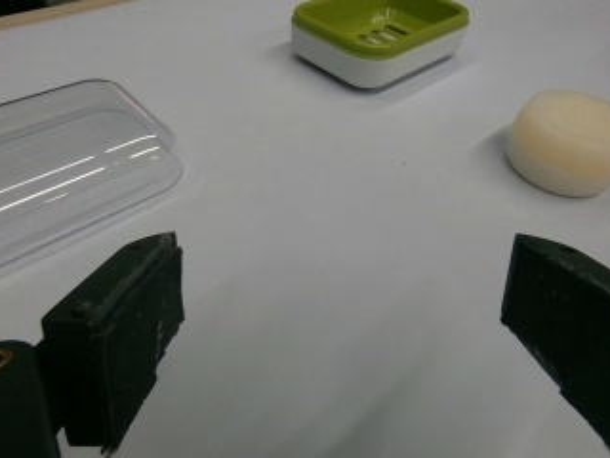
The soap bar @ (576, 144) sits 22.0 cm from the camera.
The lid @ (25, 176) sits 22.5 cm from the camera.
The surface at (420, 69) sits 33.4 cm from the camera.
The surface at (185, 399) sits 15.6 cm from the camera.
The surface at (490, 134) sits 28.1 cm from the camera.
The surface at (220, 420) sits 15.2 cm from the camera.
